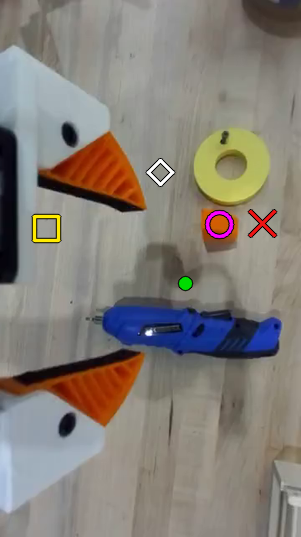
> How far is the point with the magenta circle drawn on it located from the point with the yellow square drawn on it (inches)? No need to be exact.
roughly 10 in
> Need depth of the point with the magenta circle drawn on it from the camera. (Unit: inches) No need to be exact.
roughly 12 in
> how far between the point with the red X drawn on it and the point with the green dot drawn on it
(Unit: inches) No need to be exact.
roughly 5 in
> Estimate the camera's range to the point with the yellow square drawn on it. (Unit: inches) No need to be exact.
roughly 17 in
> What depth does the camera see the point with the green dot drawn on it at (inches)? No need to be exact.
roughly 15 in
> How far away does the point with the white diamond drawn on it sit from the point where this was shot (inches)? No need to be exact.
roughly 16 in
